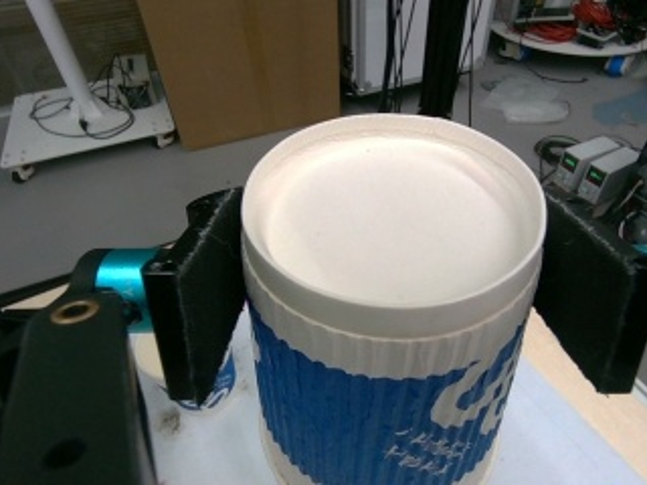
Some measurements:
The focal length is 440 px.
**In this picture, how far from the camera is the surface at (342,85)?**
207.2 cm

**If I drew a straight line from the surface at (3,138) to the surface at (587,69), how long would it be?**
297.9 cm

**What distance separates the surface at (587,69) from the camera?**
236.1 cm

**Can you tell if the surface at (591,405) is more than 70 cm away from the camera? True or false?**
False

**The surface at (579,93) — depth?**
216.6 cm

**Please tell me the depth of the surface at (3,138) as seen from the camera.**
205.6 cm

